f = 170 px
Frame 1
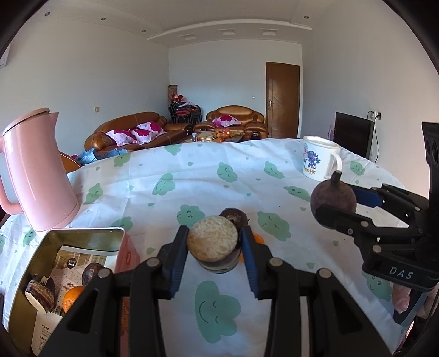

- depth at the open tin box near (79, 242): 17 cm
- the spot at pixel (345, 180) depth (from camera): 34 cm
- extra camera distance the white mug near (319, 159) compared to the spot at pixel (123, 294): 27 cm
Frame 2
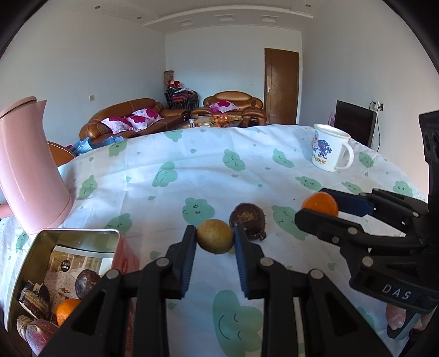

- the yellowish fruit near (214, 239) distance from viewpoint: 10 cm
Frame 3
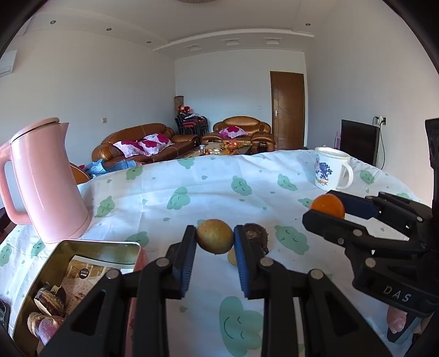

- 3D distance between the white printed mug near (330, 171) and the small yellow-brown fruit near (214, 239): 36 cm
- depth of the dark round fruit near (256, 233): 21 cm
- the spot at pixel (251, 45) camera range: 291 cm
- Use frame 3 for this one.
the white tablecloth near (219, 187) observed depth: 38 cm
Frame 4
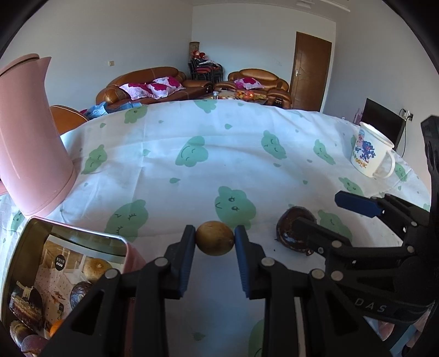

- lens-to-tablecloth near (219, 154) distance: 25 cm
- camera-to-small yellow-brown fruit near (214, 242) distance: 11 cm
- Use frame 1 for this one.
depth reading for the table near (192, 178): 37 cm
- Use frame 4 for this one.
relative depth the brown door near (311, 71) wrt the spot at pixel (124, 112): 245 cm
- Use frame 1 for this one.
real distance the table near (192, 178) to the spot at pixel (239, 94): 408 cm
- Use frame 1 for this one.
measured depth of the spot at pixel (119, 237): 17 cm
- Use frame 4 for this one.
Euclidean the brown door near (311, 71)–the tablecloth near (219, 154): 424 cm
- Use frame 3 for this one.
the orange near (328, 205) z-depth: 11 cm
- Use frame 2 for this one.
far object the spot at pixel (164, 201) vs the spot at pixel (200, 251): The spot at pixel (164, 201)
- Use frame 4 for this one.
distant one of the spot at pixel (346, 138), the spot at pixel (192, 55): The spot at pixel (192, 55)
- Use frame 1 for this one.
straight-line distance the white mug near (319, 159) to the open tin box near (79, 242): 49 cm
